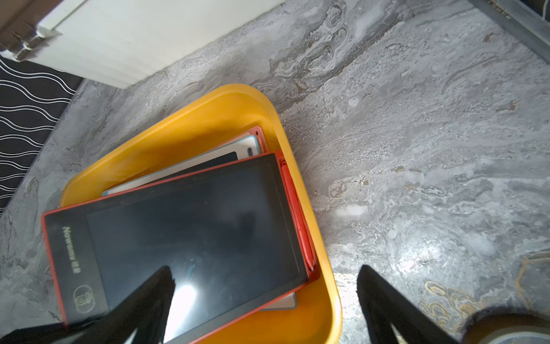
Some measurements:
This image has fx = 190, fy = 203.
Prompt: How far away from the viewer does point (111, 40) sit?
[A] 23 cm [B] 37 cm [C] 14 cm [D] 61 cm
Response: [A]

Prompt: How far away from the viewer does point (464, 113) sit?
[A] 9 cm [B] 4 cm [C] 18 cm [D] 38 cm
Response: [C]

Prompt: How far away from the viewer does point (118, 263) sit?
[A] 18 cm [B] 10 cm
Response: [A]

Prompt: How far away from the viewer does point (389, 84) sit?
[A] 11 cm [B] 38 cm [C] 20 cm [D] 6 cm
Response: [C]

Prompt: How far away from the viewer does point (124, 312) sit?
[A] 6 cm [B] 3 cm [C] 4 cm
Response: [A]

Prompt: How far away from the viewer does point (183, 53) sit?
[A] 17 cm [B] 28 cm [C] 45 cm
Response: [B]

